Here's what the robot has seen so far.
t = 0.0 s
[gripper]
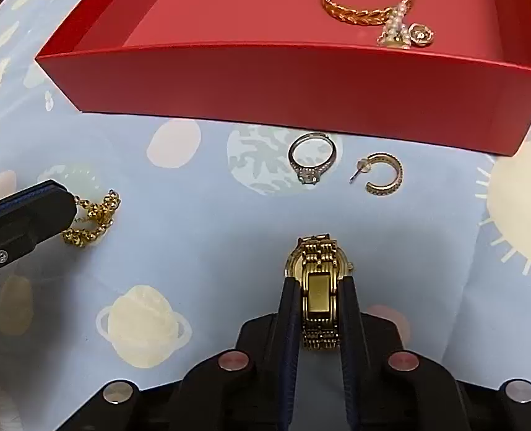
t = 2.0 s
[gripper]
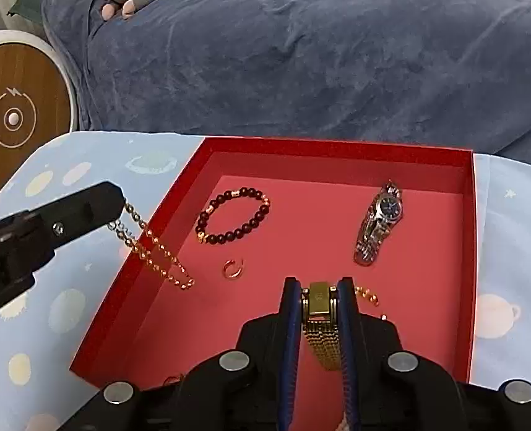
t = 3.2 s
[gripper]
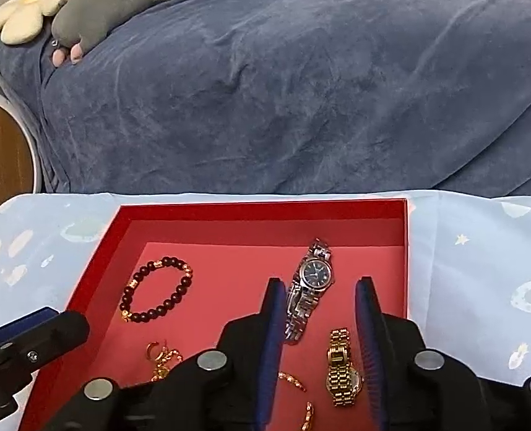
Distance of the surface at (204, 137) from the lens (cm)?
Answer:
Around 85.9 cm.
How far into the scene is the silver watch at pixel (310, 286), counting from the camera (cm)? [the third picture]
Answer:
The silver watch at pixel (310, 286) sits about 25.9 cm away.
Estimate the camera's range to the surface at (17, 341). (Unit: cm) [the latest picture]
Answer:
Roughly 14.1 cm from the viewpoint.
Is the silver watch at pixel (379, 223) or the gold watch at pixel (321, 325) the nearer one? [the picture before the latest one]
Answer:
The gold watch, by the look of it.
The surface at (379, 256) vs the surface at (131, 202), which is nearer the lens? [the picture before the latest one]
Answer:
The surface at (379, 256).
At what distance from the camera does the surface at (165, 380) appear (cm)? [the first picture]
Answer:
Somewhere near 13.5 cm.
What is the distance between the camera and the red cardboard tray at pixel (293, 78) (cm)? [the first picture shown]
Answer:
Maybe 13.5 cm.
